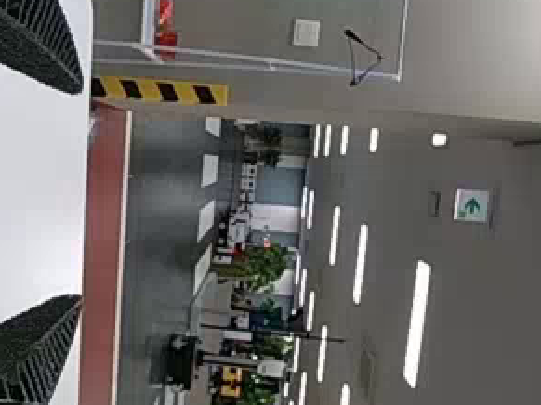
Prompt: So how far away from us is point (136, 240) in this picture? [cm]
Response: 337.3 cm

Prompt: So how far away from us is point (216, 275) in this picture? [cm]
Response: 862.1 cm

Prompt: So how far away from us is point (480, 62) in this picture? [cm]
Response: 196.6 cm

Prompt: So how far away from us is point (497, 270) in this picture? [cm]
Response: 291.7 cm

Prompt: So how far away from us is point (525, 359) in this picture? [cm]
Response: 256.8 cm

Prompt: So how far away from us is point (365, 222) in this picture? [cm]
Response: 648.4 cm

